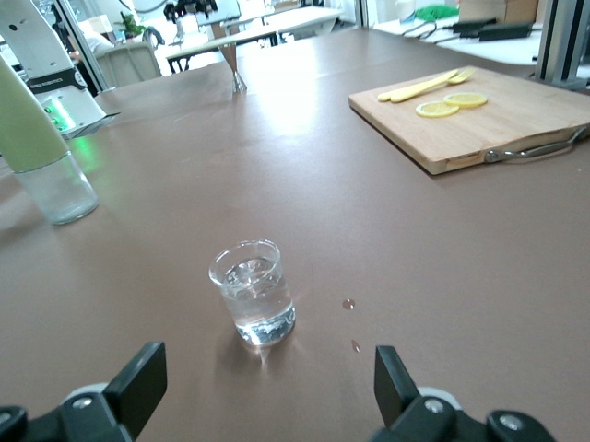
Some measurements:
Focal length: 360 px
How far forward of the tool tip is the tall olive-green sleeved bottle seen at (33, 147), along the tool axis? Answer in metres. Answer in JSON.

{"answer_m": 0.294}

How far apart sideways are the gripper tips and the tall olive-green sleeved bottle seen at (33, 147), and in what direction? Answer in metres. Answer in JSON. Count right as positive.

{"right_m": -0.315}

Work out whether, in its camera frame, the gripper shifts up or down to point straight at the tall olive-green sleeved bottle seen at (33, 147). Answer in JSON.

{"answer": "up"}

